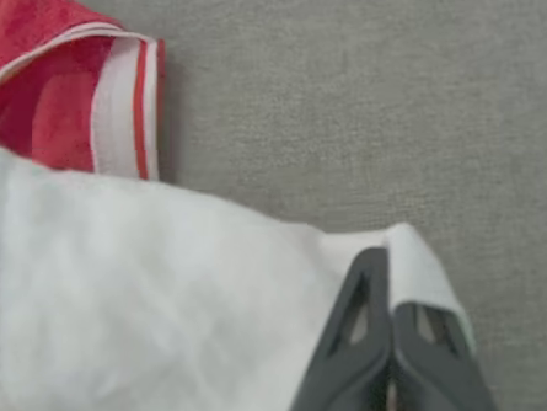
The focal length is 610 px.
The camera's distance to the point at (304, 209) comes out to 8.1 inches.
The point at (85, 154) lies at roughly 9.1 inches from the camera.
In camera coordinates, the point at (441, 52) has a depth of 8.6 inches.
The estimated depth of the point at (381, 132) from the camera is 8.3 inches.
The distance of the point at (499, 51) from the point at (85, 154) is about 6.1 inches.
